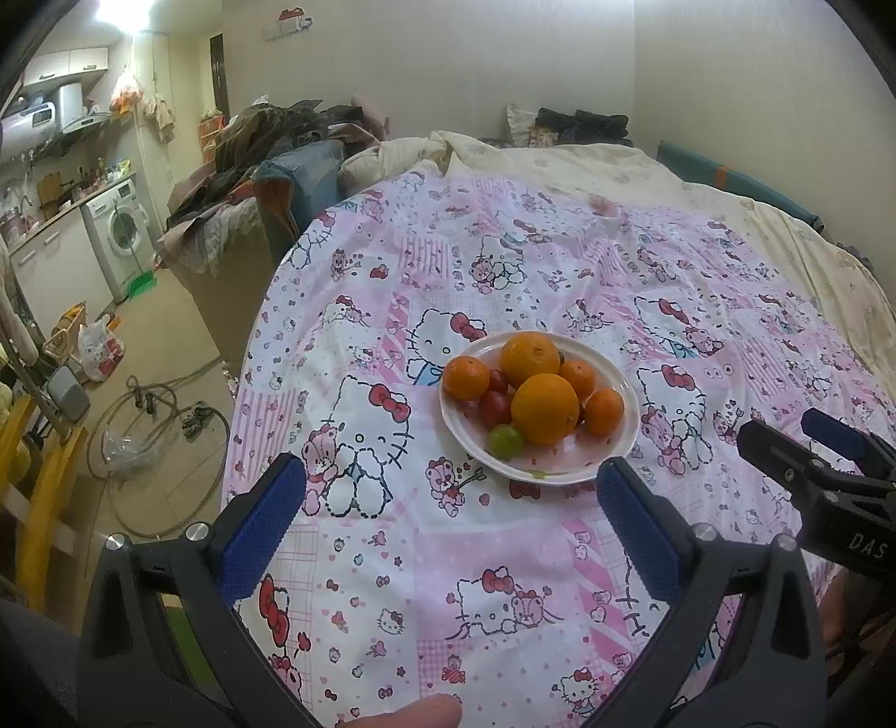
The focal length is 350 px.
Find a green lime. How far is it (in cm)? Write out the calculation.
Location: (505, 441)
Opposite edges: (488, 434), (521, 450)
Apparent size = √((521 − 488)² + (450 − 434)²) = 37 px
Actual size ≈ 3.2 cm
Distance from the camera = focal length × actual size ÷ apparent size = 350 × 3.2 ÷ 37 = 30.3 cm
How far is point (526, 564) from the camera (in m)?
0.219
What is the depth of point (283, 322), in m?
0.395
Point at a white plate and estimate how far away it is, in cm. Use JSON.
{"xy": [574, 461], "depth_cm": 28.7}
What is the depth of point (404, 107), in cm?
123.4
